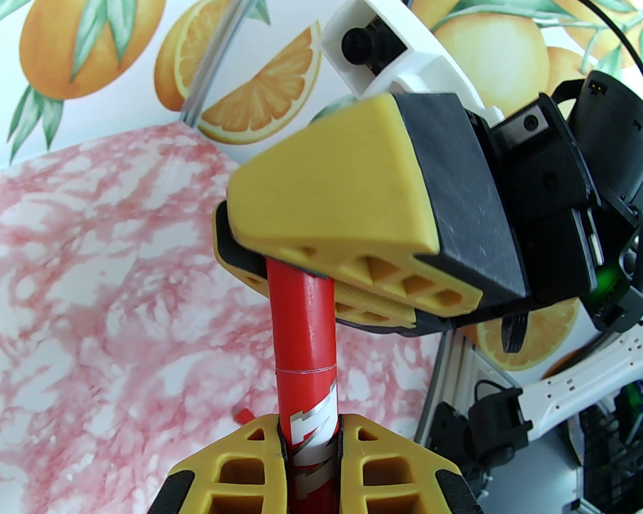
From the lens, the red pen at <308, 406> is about 2.9in away.
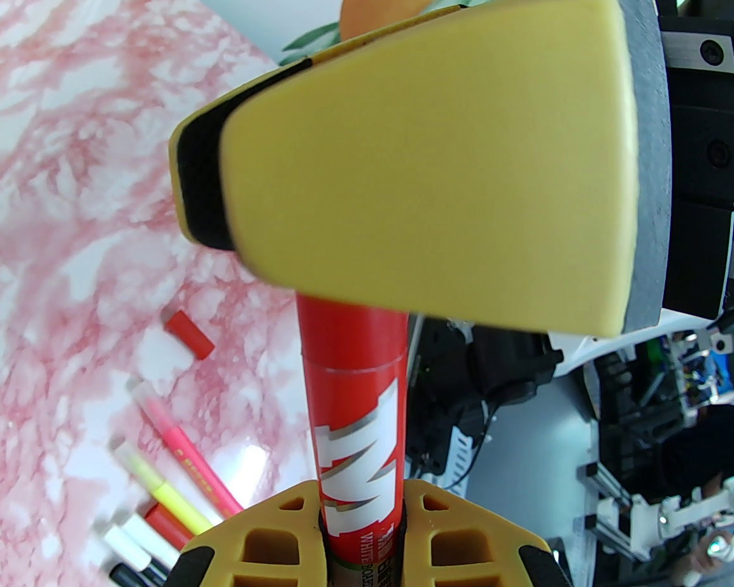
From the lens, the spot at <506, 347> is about 14.5in away.
